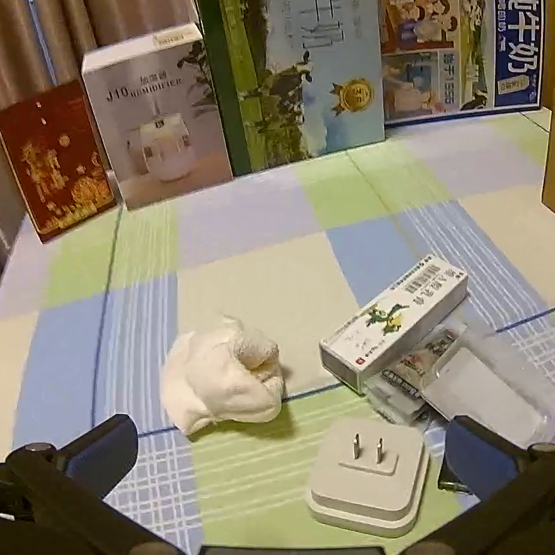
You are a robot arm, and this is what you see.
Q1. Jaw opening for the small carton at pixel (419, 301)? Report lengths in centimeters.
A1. Something like 4.5 cm.

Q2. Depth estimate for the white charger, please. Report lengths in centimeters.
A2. That's 23.9 cm.

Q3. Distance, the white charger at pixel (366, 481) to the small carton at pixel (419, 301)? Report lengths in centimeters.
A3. Best guess: 14.5 cm.

